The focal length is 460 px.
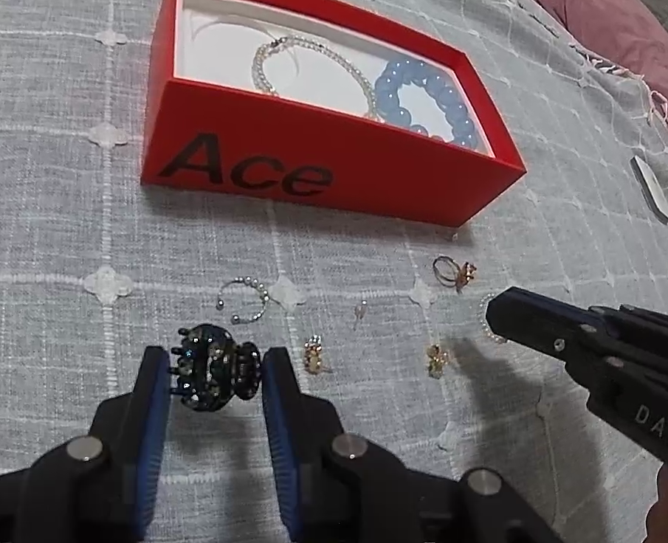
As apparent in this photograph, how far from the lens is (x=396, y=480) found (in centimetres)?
7.5

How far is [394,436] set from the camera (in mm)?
180

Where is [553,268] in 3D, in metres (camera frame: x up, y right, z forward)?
(0.000, 0.155, 0.291)

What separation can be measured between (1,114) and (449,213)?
22.6 cm

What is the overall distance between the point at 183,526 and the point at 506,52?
0.52 meters

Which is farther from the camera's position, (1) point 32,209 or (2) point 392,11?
(2) point 392,11

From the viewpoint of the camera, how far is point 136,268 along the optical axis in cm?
15.6

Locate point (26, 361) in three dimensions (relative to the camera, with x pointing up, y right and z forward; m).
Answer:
(-0.032, -0.098, 0.122)

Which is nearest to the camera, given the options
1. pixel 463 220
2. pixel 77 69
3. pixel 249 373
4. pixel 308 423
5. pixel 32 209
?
pixel 308 423

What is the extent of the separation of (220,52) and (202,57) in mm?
11

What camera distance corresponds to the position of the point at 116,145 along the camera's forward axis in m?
0.17

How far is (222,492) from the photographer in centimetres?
13.8

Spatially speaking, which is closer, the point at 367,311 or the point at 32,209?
the point at 32,209

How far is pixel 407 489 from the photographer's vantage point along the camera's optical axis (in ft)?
0.24

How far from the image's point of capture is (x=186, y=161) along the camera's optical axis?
0.16 meters

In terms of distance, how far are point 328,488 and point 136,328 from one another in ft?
0.33

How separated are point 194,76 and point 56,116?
0.221 feet

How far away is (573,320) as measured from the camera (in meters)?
0.16

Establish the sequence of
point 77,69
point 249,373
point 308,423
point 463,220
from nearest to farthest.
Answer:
point 308,423 < point 249,373 < point 77,69 < point 463,220

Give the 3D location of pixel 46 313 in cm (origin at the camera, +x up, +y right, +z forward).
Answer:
(-1.6, -9.6, 13.1)

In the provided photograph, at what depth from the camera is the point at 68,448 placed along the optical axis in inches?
2.73

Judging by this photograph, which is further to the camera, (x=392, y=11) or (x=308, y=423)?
(x=392, y=11)

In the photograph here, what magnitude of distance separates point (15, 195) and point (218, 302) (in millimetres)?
91
